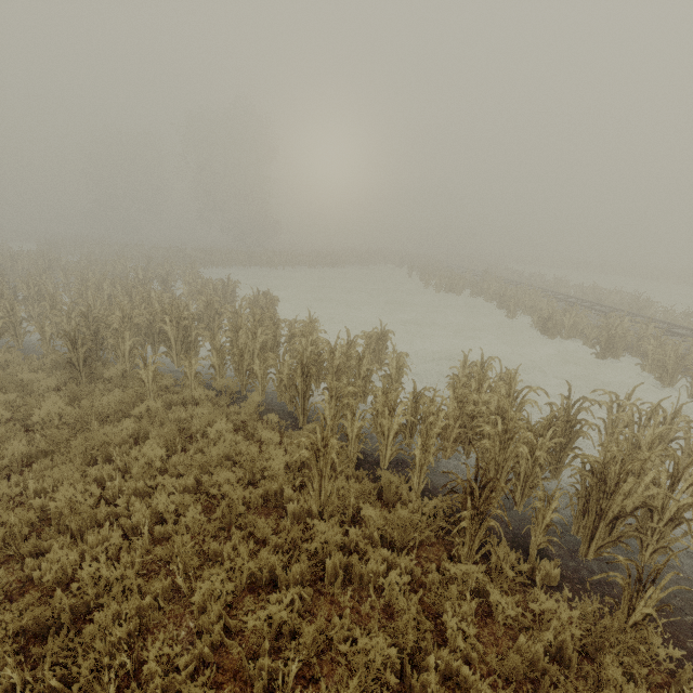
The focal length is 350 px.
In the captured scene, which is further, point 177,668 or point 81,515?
point 81,515

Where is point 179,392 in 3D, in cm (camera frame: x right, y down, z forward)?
(-441, 121, 913)

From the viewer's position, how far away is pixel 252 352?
33.5 ft

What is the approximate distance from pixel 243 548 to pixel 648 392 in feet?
45.5

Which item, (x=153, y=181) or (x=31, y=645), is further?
(x=153, y=181)

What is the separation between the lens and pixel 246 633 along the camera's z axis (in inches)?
156

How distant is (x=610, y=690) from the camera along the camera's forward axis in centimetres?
329

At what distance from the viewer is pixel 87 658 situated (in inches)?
135

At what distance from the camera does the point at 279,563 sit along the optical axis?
464cm

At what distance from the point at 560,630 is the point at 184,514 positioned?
16.8 ft

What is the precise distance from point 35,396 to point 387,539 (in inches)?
314

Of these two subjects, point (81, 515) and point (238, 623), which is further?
point (81, 515)

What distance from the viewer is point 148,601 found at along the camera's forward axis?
4.01 meters

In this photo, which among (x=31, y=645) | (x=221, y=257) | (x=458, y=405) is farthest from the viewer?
(x=221, y=257)

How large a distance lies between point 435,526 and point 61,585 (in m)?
5.10

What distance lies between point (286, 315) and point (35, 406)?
12322 mm

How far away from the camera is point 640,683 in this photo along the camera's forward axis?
3.53 metres

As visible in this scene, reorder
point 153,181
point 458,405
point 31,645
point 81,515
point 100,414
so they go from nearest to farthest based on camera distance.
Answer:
point 31,645 → point 81,515 → point 458,405 → point 100,414 → point 153,181

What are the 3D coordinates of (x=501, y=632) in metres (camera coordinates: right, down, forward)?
(1.83, 3.36, 4.07)
